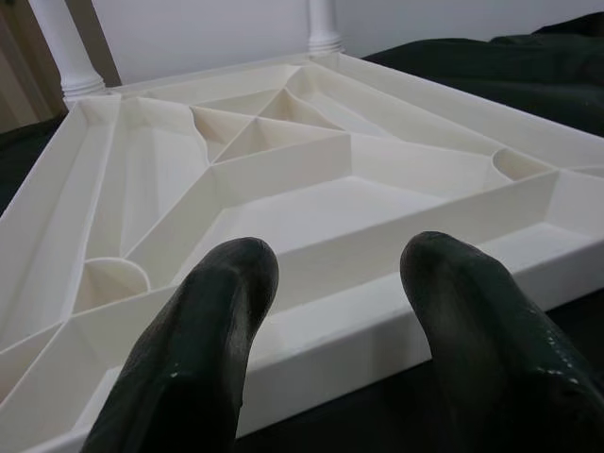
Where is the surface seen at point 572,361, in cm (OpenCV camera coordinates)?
(3.9, 2.1, 5.7)

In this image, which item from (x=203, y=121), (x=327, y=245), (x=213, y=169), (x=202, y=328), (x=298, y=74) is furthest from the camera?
(x=298, y=74)

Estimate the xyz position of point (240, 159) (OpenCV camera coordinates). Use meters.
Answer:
(-0.045, -0.042, 0.259)

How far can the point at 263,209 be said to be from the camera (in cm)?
25.9

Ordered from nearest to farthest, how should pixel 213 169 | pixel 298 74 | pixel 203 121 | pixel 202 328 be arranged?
pixel 202 328, pixel 213 169, pixel 203 121, pixel 298 74

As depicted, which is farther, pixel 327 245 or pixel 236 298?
pixel 327 245

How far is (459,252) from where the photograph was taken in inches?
3.17

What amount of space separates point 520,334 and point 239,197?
0.223 m

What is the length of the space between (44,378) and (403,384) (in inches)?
4.83

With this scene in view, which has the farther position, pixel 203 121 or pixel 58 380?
pixel 203 121

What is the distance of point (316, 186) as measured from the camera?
0.278m

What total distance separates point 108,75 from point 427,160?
499 millimetres

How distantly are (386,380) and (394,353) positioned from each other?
0.62 inches

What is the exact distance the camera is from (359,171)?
0.281 m

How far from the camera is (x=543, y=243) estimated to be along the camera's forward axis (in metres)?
0.192

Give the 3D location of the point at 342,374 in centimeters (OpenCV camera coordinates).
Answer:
(1.2, 5.1, 12.9)

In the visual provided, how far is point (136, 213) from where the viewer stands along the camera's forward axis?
26.7 cm

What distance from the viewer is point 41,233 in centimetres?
23.2

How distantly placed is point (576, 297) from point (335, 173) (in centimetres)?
16.7

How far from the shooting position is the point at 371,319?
0.120m

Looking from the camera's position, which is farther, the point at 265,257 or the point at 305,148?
the point at 305,148

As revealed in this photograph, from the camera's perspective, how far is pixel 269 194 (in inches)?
10.71

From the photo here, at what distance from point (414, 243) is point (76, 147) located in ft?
1.256
